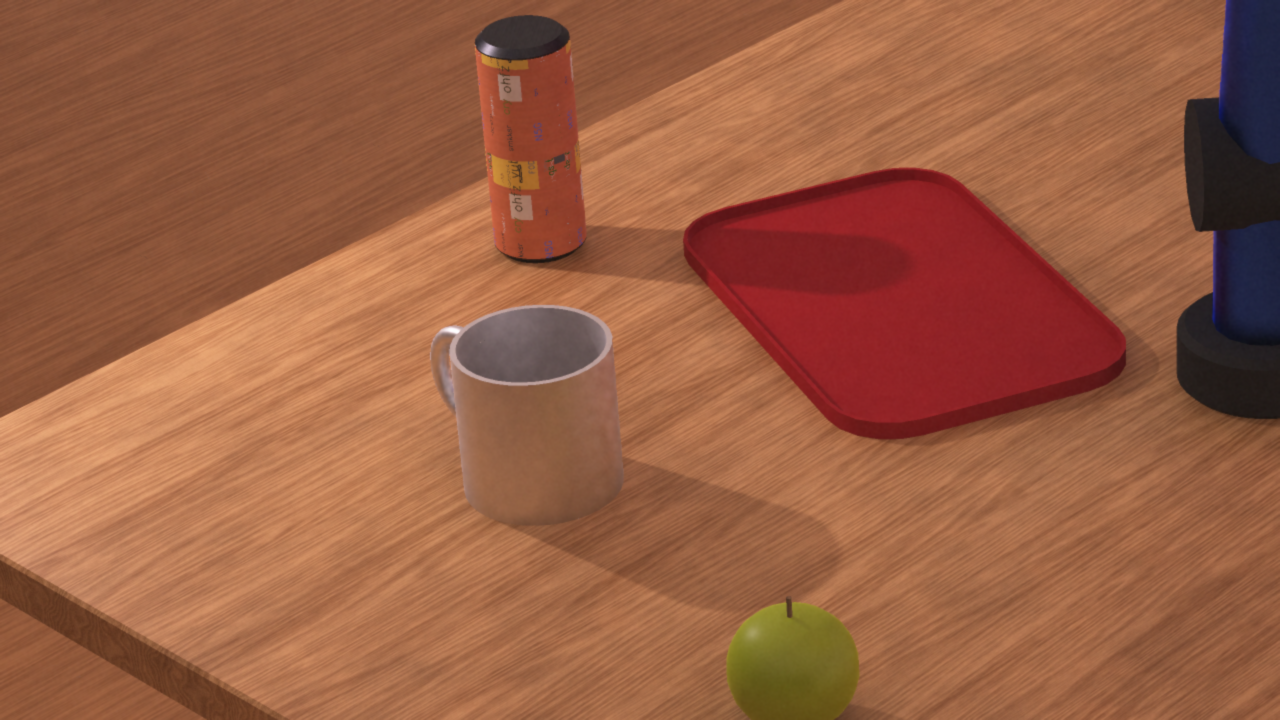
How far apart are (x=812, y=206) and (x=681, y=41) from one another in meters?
2.309

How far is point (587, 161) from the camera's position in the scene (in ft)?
7.251

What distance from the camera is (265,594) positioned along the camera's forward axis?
1.819 m

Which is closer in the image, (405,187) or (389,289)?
(389,289)

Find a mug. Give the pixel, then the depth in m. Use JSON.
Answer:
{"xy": [533, 412], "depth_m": 1.825}

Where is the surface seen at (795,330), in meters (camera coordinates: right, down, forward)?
(0.084, -0.016, 2.007)

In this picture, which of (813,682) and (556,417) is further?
(556,417)

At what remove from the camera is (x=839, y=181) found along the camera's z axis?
7.029ft

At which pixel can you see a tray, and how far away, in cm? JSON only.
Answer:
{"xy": [902, 303], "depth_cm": 202.5}

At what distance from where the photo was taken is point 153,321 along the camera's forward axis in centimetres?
390.1

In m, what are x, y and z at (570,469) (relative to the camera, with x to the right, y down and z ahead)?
(-0.035, 0.055, 1.845)

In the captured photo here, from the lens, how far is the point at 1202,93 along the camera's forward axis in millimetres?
2233

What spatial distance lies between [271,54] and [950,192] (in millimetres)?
2432

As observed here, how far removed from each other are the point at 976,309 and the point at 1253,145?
0.762 feet

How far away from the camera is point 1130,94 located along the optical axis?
2.239 m

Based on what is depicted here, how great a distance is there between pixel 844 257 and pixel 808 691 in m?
0.470

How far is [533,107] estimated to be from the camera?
204.9 centimetres

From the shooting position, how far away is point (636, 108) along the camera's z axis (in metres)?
2.269
